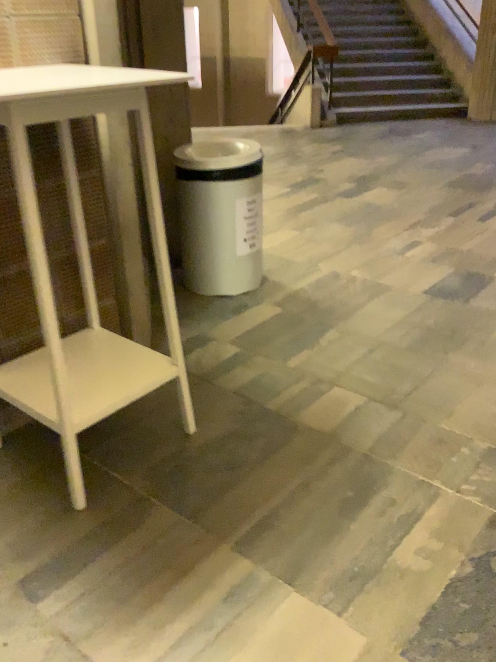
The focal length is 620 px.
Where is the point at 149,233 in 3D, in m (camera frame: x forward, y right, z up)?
(2.19, -0.35, 0.35)

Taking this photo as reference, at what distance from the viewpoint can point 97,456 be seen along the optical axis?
208 cm

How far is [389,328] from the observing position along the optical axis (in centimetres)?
288

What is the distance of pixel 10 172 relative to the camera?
173cm

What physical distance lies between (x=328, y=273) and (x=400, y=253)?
563mm

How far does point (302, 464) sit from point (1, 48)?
5.18ft

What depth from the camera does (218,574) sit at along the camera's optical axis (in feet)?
5.34

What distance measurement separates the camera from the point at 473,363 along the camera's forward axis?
2.57 meters

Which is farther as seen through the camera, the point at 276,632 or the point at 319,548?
the point at 319,548

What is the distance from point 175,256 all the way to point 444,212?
2080 mm

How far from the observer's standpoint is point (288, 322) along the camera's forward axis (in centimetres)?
295

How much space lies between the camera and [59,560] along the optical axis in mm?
1678

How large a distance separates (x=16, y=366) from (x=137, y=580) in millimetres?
836

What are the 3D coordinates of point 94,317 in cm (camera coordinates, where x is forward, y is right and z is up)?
(226, -56, 5)

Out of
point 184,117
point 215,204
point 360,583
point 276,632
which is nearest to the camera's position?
point 276,632

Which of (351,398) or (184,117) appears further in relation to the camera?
(184,117)

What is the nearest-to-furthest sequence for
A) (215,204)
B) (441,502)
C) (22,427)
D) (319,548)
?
1. (319,548)
2. (441,502)
3. (22,427)
4. (215,204)

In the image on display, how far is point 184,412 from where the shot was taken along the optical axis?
7.17ft

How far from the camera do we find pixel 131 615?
1.52 meters

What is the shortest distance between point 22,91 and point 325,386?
1533 millimetres

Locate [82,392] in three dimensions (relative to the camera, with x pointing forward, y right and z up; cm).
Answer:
(188, -50, -19)

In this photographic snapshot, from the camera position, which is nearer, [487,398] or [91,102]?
[91,102]

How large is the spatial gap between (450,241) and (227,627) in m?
3.05
